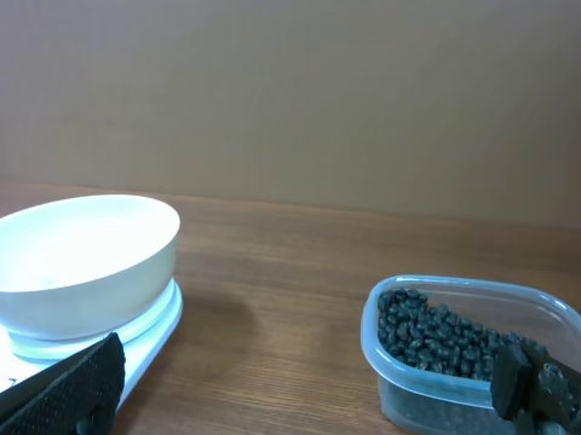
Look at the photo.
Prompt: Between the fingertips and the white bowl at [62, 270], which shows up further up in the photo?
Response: In the photo, the white bowl at [62, 270] appears further up.

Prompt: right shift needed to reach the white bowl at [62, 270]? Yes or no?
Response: no

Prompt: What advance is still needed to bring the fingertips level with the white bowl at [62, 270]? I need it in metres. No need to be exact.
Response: Approx. 0.25 m.

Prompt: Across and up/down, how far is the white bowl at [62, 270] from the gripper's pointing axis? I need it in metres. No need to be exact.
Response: The in-plane displacement from the gripper axis to the white bowl at [62, 270] amounts to 0.25 m left and 0.13 m down.

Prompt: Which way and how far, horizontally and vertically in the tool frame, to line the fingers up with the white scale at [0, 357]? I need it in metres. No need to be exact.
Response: Move the gripper 0.25 m left and 0.16 m down.

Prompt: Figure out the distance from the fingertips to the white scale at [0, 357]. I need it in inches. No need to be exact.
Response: 13 in in a straight line.

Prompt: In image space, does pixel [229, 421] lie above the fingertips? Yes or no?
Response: No.

